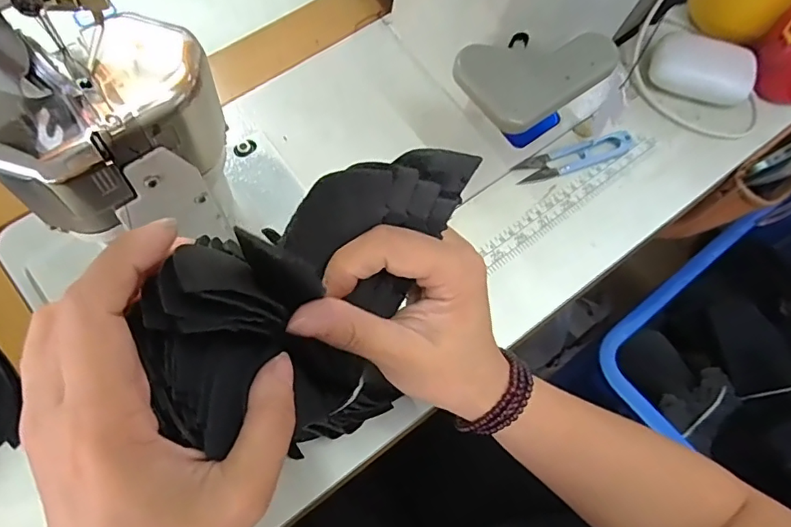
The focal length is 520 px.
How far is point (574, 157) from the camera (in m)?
0.423
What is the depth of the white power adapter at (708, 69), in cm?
44.0
